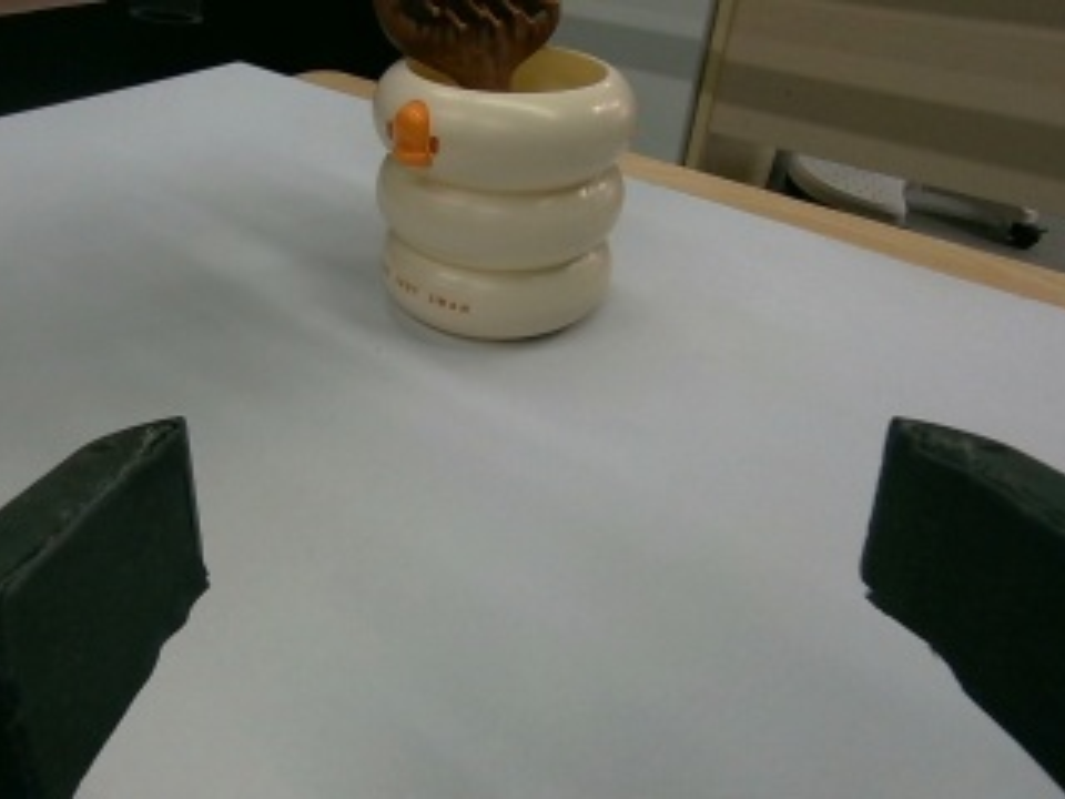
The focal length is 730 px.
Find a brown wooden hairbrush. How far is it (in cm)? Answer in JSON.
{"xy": [474, 38], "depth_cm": 27.2}
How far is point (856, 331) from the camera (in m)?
0.320
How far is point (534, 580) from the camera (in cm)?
21.1
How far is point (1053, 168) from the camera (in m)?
1.135
